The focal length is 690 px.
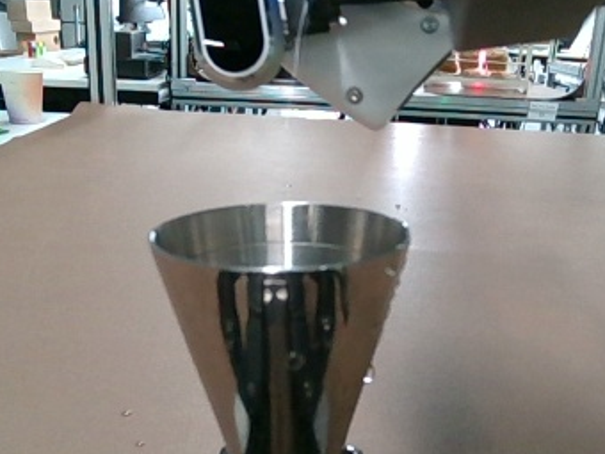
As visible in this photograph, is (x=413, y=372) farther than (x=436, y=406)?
Yes

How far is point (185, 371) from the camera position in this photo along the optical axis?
38.9 centimetres

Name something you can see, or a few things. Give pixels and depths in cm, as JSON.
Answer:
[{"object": "steel cup", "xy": [278, 333], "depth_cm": 10.6}]

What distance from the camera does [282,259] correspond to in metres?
0.14

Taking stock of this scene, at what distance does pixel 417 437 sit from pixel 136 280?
0.870 ft

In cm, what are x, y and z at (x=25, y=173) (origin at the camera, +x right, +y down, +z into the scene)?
(-32.2, -6.2, 81.9)

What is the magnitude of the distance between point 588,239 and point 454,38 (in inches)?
19.91

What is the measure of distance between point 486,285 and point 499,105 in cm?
146.9

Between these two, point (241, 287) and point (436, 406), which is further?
point (436, 406)

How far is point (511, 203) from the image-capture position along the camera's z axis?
2.569 feet

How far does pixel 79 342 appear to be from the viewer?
0.42m

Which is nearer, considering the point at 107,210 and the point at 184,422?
the point at 184,422

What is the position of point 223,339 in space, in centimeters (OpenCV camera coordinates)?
(-1.2, 1.8, 10.9)

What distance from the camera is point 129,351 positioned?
408 millimetres

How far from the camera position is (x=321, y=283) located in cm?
10.4

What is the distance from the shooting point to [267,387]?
0.363 ft

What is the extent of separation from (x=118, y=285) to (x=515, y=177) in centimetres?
60.2

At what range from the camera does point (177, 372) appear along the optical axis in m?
0.39
